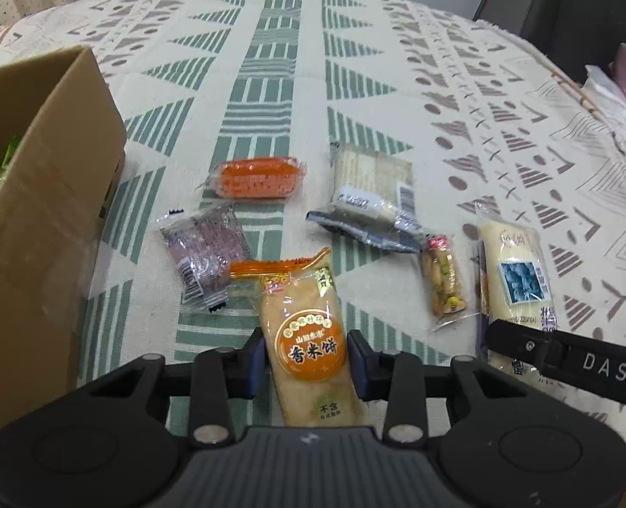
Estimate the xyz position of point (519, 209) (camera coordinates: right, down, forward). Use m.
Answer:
(0.173, -0.038, 0.239)

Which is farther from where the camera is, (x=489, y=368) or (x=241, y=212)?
(x=241, y=212)

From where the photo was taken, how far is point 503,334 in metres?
0.149

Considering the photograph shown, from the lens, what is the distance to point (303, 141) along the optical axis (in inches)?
9.16

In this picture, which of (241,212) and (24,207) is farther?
(241,212)

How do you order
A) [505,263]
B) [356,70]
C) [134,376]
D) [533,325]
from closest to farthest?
1. [134,376]
2. [533,325]
3. [505,263]
4. [356,70]

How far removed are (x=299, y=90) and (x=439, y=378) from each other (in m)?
0.254

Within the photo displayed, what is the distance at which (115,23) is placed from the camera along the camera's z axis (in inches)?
12.74

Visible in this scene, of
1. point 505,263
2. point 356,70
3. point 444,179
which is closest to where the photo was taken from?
point 505,263

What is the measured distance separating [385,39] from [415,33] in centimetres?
6.8

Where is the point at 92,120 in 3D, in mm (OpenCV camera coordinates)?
(-115, -70, 135)

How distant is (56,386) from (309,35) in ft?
1.294

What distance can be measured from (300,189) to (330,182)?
2.1 centimetres

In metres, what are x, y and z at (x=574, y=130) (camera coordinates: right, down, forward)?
(0.331, -0.157, 0.302)

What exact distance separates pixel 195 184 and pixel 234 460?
182 mm

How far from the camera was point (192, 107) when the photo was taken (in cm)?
23.7

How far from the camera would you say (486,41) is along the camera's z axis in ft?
1.294

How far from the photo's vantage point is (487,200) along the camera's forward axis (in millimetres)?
237

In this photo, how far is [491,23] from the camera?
1031mm

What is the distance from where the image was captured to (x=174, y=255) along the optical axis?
16.4 centimetres

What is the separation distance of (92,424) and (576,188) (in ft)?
1.332

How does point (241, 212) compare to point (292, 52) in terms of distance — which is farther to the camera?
point (292, 52)

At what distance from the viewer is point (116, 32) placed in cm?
30.7
